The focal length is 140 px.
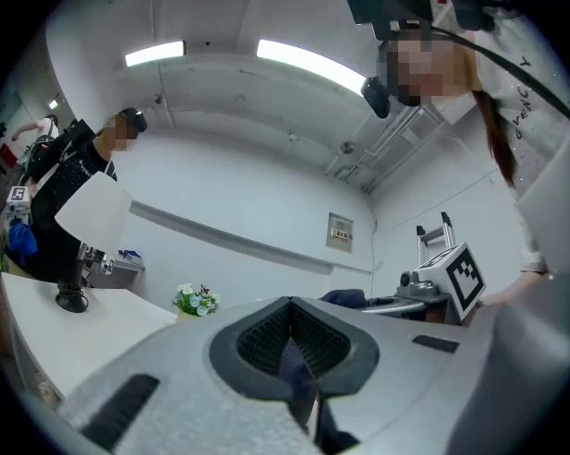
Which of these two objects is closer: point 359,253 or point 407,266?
point 407,266

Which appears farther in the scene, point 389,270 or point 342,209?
point 342,209

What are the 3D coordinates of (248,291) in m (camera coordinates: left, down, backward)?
(0.436, 0.768, -1.565)

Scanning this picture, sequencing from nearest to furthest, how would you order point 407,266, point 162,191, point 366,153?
point 407,266 < point 162,191 < point 366,153

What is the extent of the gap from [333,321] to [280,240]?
172.6cm

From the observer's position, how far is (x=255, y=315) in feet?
0.250

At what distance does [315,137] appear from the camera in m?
2.040

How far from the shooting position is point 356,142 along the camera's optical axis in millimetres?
1917

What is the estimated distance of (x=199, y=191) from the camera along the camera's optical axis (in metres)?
1.732

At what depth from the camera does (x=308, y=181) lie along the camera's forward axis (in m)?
2.278

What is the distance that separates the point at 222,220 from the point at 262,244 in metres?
0.601

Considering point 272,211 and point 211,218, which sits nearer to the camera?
point 211,218

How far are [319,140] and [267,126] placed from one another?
87.1 cm

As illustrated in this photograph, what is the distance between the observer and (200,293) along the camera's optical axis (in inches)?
19.07

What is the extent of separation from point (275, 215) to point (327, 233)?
0.806m

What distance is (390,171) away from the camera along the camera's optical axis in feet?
6.784

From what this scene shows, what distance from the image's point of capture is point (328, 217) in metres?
2.122

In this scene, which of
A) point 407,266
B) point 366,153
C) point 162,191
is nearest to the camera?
point 407,266

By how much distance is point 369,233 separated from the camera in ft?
7.370

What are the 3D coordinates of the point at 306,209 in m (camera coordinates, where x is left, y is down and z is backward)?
(-0.317, -0.264, -2.057)

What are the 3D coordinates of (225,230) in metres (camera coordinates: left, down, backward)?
(0.731, 0.033, -1.653)

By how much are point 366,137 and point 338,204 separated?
1.190 m

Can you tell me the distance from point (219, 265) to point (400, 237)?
8.148 feet
